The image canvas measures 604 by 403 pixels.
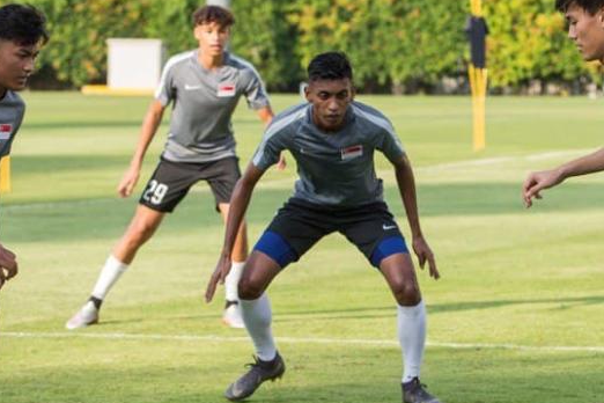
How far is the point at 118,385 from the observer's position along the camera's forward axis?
41.1ft

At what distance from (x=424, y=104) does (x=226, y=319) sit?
3578 cm

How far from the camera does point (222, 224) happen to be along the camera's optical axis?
22.3 m

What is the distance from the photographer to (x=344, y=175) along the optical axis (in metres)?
12.0

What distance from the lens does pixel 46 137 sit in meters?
36.8

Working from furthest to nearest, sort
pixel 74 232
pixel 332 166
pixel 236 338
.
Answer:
1. pixel 74 232
2. pixel 236 338
3. pixel 332 166

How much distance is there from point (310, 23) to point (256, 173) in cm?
4670

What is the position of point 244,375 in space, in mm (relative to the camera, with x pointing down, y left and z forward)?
(899, 295, 11977)

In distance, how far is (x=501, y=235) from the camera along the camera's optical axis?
824 inches

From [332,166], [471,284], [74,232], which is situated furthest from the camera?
[74,232]

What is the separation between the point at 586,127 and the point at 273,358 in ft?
90.4

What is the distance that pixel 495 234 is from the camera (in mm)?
21033

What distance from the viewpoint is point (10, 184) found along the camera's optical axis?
26.8 meters

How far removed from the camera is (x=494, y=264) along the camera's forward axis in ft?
60.9

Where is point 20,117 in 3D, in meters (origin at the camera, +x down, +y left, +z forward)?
(-0.37, 1.24, 10.23)

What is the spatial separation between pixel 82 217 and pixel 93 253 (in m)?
3.45

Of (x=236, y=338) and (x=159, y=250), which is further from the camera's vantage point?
(x=159, y=250)

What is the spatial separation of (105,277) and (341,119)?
409 cm

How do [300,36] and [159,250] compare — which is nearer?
[159,250]

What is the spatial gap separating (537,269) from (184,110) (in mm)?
3893

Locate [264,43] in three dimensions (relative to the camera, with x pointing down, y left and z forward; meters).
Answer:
(-3.95, 0.94, 57.89)

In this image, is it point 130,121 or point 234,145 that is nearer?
point 234,145

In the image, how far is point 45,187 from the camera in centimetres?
2660
